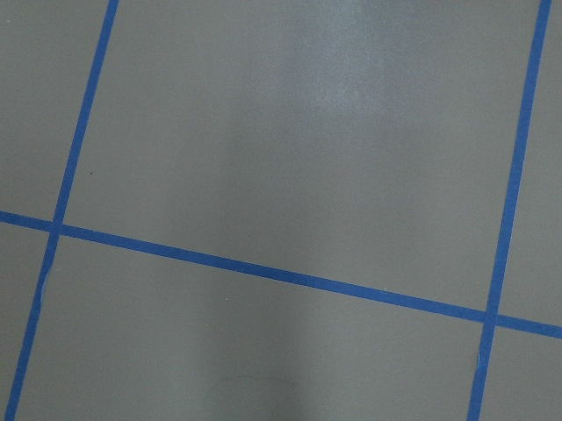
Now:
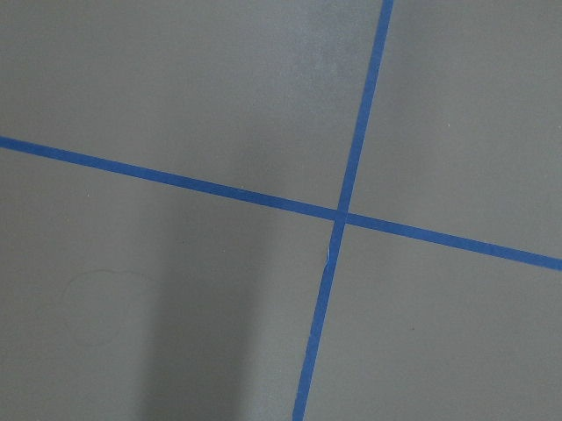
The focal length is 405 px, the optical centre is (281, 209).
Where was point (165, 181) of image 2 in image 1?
[304, 284]
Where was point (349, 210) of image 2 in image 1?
[500, 312]
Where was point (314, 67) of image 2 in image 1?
[456, 160]
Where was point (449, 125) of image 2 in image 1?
out of view
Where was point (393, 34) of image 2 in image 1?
[539, 123]
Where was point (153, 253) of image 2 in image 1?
[294, 359]
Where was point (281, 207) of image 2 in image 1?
[427, 309]
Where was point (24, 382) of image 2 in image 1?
out of view
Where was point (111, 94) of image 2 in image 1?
[244, 193]
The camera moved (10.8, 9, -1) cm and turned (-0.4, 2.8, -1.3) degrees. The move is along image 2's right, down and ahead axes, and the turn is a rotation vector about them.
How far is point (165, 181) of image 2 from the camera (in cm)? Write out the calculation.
Same point in image 1: (304, 284)
Lens distortion: small
With the camera's turn undone = (304, 284) rotated by (0.4, -2.8, 1.3) degrees = (282, 281)
Disparity in x = 282 − 165 = 117 px
Pixels from centre = 282 − 281 = 1 px
Depth = (focal length × move right − pixels from centre × move ahead) / disparity = (405 × 10.8 − 1 × (-1)) / 117 = (4374 − (-1)) / 117 = 4375 / 117 = 37.4 cm
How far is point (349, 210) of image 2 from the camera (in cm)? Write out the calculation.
Same point in image 1: (500, 312)
Lens distortion: small
With the camera's turn undone = (500, 312) rotated by (0.4, -2.8, 1.3) degrees = (472, 311)
Disparity in x = 472 − 349 = 123 px
Pixels from centre = 472 − 281 = 191 px
Depth = (focal length × move right − pixels from centre × move ahead) / disparity = (405 × 10.8 − 191 × (-1)) / 123 = (4374 − (-191)) / 123 = 4565 / 123 = 37.1 cm
